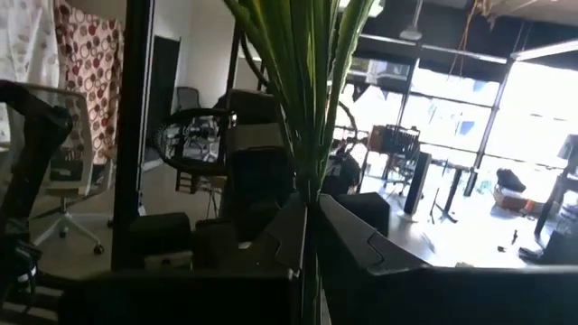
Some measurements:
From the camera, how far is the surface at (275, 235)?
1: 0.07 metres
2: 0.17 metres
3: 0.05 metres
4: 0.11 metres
1

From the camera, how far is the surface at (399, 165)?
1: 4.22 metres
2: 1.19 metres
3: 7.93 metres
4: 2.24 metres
1

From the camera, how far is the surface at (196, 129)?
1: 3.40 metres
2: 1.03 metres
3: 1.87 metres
3

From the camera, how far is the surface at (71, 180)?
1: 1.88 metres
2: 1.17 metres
1

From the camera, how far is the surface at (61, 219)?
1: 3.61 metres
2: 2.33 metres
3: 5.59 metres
2

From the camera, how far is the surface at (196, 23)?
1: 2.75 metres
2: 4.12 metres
2

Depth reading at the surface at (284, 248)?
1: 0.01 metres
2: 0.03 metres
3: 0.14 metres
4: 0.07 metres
4

